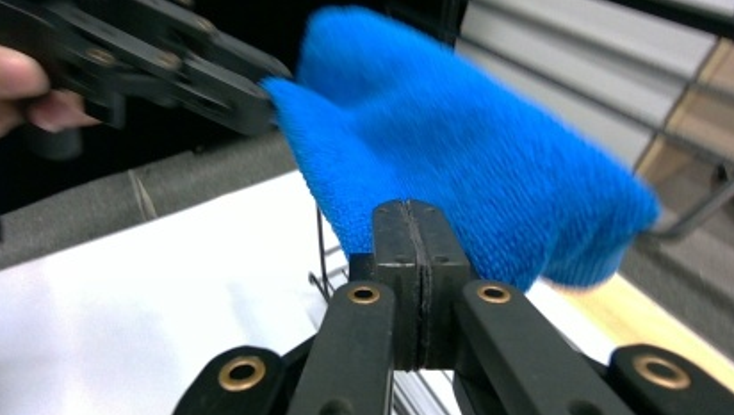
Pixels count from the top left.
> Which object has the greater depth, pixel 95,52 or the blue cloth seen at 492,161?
Pixel 95,52 is further.
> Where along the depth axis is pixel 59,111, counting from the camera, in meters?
About 0.179 m from the camera.
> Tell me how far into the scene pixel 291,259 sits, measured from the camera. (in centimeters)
Its depth is about 41.9 cm.
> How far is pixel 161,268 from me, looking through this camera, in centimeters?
That's 40.7 cm.
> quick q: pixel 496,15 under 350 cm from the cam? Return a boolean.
true
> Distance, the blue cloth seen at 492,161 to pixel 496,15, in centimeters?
161.0 cm or so.
